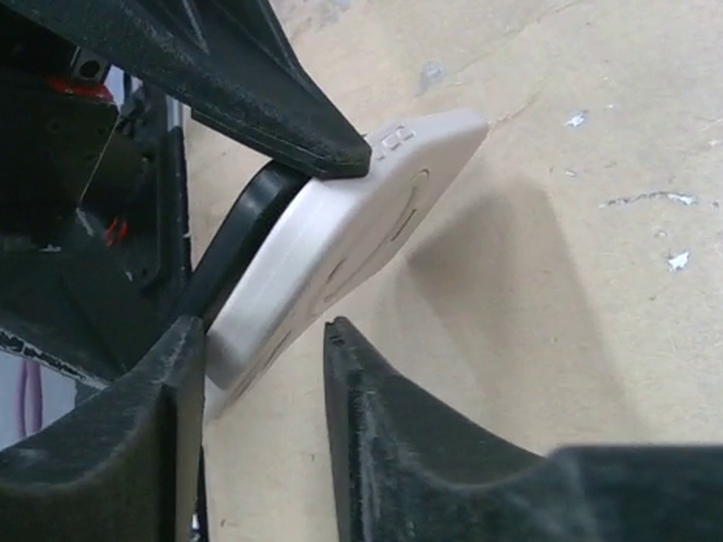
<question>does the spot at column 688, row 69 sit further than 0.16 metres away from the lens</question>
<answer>yes</answer>
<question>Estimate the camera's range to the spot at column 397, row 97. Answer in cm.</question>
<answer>33.9 centimetres</answer>
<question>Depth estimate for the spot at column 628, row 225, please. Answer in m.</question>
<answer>0.240 metres</answer>
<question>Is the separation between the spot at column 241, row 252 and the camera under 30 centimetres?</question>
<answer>yes</answer>
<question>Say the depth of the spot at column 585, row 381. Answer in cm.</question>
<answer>23.1 centimetres</answer>
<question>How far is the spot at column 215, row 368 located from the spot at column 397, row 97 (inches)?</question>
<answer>8.9 inches</answer>
